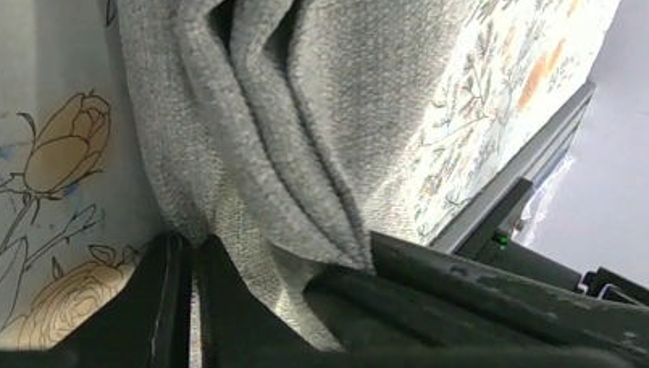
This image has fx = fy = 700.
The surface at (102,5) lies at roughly 0.102 metres from the camera.
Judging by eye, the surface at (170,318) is 0.094 metres from the camera.
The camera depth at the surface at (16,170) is 0.101 metres.
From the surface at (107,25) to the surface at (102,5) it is 0.004 metres.
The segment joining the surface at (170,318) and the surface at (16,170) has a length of 0.034 metres.
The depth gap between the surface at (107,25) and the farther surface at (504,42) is 0.234 metres.
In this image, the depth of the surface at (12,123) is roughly 0.096 metres.
